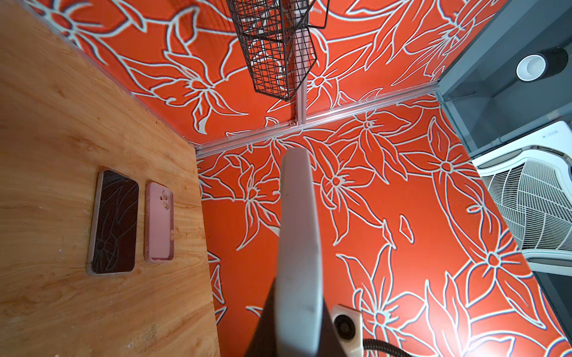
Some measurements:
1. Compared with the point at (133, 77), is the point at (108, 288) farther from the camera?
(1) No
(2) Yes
1
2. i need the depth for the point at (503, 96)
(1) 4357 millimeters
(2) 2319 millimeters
2
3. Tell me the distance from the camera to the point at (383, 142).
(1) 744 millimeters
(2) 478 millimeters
1
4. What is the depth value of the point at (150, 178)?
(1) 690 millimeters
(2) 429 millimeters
2
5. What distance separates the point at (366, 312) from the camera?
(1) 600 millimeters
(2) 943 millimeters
1
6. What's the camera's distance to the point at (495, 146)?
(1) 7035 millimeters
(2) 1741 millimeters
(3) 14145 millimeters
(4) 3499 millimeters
2
